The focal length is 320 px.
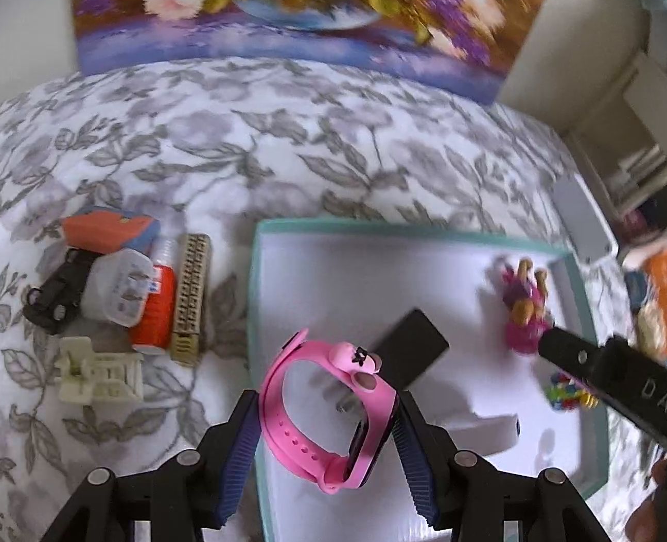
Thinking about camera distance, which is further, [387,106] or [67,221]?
[387,106]

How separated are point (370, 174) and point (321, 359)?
0.20 meters

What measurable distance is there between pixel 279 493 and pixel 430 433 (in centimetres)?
11.9

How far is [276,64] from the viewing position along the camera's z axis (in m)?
0.32

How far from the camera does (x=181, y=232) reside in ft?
0.67

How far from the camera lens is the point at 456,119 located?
0.34 metres

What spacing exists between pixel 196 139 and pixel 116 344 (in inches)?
7.06

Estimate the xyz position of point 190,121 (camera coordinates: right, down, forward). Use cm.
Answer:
(-12.4, -13.8, 24.0)

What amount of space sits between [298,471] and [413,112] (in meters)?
0.36

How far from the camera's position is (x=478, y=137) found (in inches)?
13.32

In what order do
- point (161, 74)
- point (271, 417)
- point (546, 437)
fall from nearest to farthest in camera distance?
1. point (271, 417)
2. point (546, 437)
3. point (161, 74)

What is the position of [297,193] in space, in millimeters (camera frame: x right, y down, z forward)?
(-27, -59, 234)

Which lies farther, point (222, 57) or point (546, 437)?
point (222, 57)

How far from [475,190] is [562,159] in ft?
0.92

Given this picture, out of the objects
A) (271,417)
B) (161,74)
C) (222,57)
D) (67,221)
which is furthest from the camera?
(222,57)

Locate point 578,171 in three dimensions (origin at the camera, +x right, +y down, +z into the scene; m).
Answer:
(0.417, -0.188, 0.405)

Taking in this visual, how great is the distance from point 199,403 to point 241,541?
0.09m

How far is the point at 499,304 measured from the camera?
0.769ft

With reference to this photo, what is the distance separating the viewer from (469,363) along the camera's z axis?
20.6 centimetres

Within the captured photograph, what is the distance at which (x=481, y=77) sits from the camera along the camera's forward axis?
0.35 m

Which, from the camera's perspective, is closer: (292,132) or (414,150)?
(292,132)

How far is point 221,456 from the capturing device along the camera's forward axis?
0.07 m

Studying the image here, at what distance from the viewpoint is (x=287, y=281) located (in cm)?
20.3
